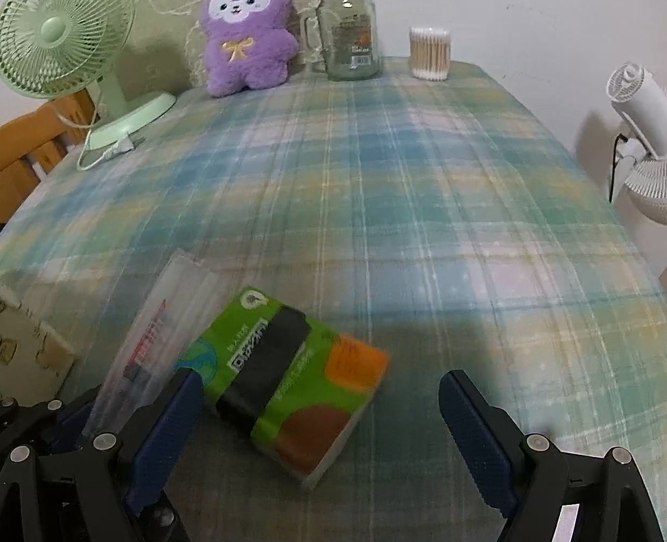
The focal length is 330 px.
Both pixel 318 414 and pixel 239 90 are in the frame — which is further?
pixel 239 90

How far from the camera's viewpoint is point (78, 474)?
47mm

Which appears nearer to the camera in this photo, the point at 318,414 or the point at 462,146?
the point at 318,414

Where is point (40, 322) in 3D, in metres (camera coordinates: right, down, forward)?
(-0.160, 0.026, 0.127)

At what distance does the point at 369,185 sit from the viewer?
0.22 metres

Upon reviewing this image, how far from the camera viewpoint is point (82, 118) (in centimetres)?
47.1

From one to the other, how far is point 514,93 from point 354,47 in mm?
331

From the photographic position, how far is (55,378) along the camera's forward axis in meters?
0.13

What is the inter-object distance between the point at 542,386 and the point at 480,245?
87 millimetres

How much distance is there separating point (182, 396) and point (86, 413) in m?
0.06

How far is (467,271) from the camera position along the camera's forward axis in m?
0.17

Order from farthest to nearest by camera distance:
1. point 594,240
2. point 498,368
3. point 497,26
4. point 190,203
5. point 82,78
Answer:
point 497,26, point 82,78, point 190,203, point 594,240, point 498,368

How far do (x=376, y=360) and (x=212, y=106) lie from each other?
1.394ft

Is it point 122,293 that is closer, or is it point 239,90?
point 122,293

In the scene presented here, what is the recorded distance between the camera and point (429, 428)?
4.63 inches

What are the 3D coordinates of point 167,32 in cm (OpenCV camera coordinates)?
(-28.2, -42.0, 41.1)

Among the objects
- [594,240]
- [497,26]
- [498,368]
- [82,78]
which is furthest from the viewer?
[497,26]

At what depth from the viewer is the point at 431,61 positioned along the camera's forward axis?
36.6cm

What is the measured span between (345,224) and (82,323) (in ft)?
0.61

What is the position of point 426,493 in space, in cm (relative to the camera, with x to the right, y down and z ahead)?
(3.6, 8.3, 10.1)

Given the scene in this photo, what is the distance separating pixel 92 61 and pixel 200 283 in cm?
41.2

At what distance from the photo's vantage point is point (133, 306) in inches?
6.92

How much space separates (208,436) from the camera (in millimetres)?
123
